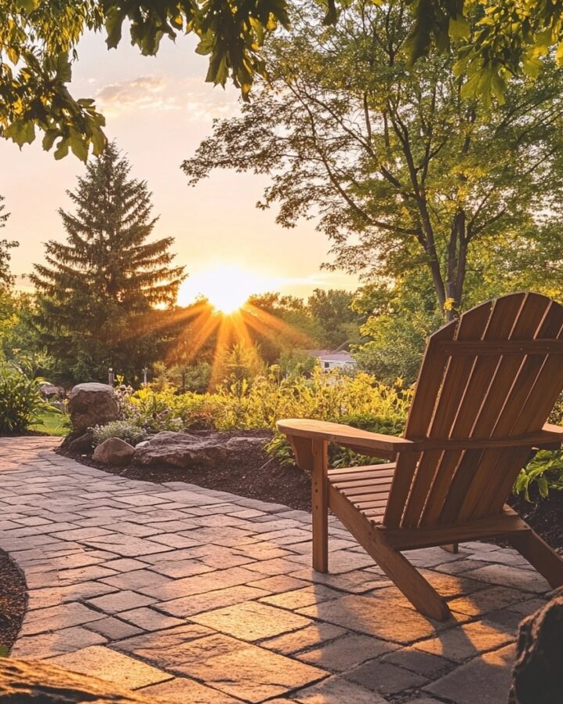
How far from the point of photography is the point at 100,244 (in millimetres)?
35063

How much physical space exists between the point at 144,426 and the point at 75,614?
6.57 m

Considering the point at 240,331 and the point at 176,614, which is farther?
the point at 240,331

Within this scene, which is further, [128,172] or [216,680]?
[128,172]

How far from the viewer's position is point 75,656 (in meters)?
2.82

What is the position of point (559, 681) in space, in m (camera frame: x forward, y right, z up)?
(1.39, 0.49, -0.59)

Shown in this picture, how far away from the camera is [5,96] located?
3690 millimetres

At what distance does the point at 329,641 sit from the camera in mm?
2962

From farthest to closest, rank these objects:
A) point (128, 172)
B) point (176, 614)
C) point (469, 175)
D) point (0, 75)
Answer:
point (128, 172) → point (469, 175) → point (0, 75) → point (176, 614)

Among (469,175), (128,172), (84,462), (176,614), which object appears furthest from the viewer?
(128,172)

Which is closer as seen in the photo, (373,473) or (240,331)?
(373,473)

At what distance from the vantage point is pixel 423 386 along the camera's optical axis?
121 inches

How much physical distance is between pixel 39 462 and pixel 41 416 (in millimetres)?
4670

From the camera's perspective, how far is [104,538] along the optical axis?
15.2 ft

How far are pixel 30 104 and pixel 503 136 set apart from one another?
41.4ft

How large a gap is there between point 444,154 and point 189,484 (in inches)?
393

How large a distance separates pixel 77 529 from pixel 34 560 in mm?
735

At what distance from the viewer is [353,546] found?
4.41 meters

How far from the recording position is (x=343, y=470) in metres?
4.11

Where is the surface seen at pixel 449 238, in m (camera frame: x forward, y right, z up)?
(17.47, 3.76, 2.53)

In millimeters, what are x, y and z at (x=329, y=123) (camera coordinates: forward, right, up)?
(15204, 938, 4445)

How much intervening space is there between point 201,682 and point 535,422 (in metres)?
1.84

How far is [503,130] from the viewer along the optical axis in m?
14.7
